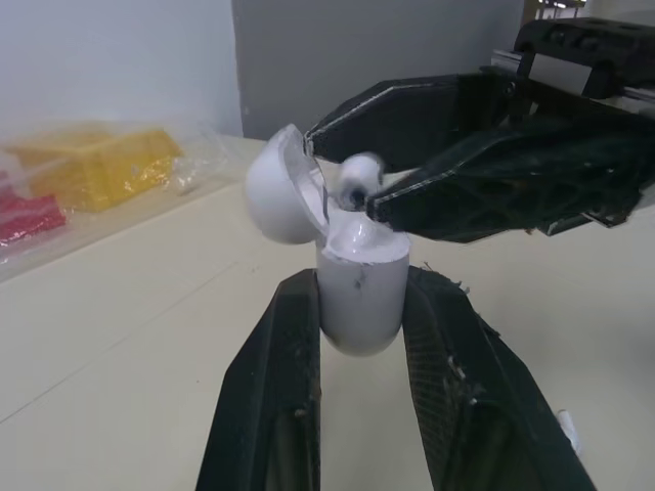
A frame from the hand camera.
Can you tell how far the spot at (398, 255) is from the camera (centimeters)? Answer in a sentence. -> The spot at (398, 255) appears at a camera distance of 7.9 cm.
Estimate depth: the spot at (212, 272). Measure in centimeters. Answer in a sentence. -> Along the camera's viewing axis, the spot at (212, 272) is 32.1 cm out.
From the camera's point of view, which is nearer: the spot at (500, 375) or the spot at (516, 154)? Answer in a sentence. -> Out of the spot at (500, 375) and the spot at (516, 154), closest to the camera is the spot at (500, 375).
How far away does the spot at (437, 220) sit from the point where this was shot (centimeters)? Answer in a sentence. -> Along the camera's viewing axis, the spot at (437, 220) is 8.6 cm out.
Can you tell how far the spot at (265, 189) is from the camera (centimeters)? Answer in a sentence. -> The camera sees the spot at (265, 189) at a depth of 7.9 cm.
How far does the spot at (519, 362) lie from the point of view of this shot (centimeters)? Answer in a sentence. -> From where the picture was taken, the spot at (519, 362) is about 6.4 cm away.
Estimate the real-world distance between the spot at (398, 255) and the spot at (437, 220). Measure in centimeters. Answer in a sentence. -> From the spot at (398, 255) to the spot at (437, 220) it is 1.4 cm.
